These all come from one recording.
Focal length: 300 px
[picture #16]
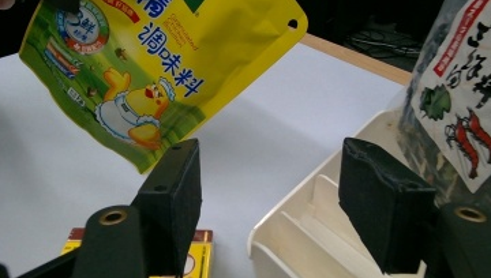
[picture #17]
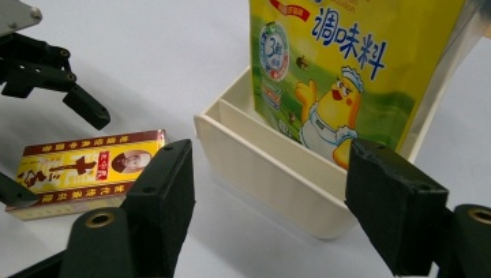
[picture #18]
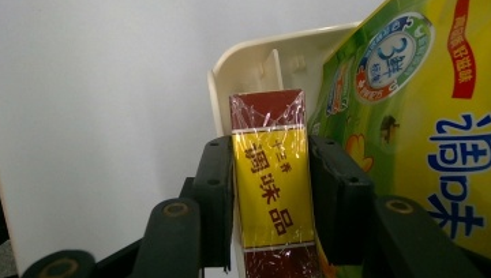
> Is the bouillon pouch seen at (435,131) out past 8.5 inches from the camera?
no
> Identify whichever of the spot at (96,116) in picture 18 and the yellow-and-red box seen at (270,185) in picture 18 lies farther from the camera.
the spot at (96,116) in picture 18
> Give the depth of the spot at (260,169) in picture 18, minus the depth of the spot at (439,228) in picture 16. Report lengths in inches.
1.3 inches
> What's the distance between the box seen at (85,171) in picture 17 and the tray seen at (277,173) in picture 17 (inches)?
6.4 inches
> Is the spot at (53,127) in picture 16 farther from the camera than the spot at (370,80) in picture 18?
yes
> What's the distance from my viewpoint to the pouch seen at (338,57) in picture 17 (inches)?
6.5 inches
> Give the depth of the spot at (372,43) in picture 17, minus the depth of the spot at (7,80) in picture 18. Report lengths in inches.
-2.4 inches
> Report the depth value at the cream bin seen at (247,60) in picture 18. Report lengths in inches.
6.9 inches
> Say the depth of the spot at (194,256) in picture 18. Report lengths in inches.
2.2 inches
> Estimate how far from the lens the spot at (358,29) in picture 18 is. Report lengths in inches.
6.5 inches
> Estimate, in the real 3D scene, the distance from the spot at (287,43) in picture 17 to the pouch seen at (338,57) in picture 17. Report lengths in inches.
1.9 inches
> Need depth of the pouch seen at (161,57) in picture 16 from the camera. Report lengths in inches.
8.4 inches
